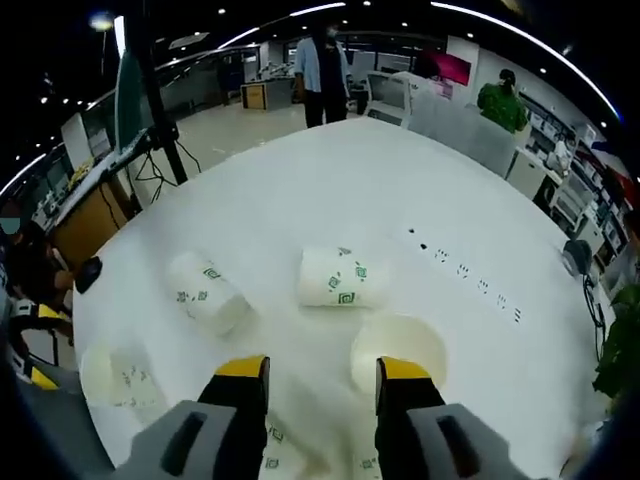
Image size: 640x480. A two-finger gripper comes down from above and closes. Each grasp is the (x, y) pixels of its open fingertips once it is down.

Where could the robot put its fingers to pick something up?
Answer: [[348, 319], [350, 246]]

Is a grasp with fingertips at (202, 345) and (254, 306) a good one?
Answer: No

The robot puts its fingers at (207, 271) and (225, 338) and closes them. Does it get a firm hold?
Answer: No

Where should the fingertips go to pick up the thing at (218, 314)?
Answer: [[180, 318], [227, 268]]

